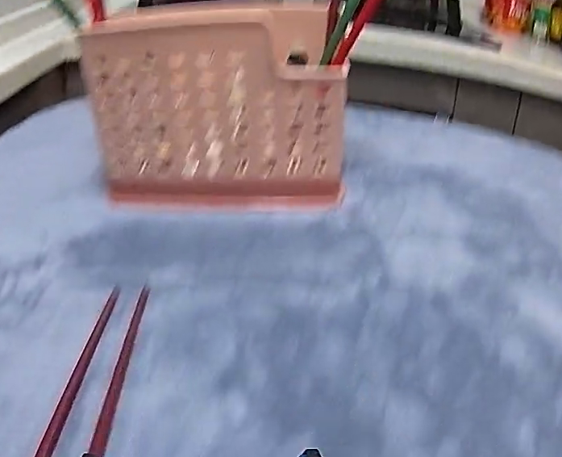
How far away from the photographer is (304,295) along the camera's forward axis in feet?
0.94

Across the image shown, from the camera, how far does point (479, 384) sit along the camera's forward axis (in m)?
0.23

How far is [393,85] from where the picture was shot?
82.1cm

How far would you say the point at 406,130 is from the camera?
1.740ft

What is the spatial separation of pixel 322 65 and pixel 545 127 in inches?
26.62

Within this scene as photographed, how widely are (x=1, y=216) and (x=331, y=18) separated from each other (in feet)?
1.00

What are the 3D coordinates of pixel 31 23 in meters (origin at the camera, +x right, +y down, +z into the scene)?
(-0.488, -0.457, 0.894)

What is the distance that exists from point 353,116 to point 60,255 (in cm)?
36.2

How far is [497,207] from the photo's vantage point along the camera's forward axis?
386 millimetres

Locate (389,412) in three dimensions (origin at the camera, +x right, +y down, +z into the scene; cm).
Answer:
(5.3, 8.3, 22.1)

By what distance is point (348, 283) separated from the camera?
297mm

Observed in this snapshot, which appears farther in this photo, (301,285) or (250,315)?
(301,285)

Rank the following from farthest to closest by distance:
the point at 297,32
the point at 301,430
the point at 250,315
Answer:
the point at 297,32, the point at 250,315, the point at 301,430

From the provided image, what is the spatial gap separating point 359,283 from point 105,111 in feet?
0.71

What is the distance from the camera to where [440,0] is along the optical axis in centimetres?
98.7

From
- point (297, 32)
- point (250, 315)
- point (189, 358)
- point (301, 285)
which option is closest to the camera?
point (189, 358)

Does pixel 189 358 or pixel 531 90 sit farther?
pixel 531 90

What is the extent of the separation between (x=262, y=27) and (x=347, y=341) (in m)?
0.20

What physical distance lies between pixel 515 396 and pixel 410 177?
0.23m

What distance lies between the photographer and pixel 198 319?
0.886ft

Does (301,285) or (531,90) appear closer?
(301,285)

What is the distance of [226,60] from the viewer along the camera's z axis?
1.049 ft

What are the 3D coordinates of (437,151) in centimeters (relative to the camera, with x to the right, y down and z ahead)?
(15.5, -8.1, 47.9)
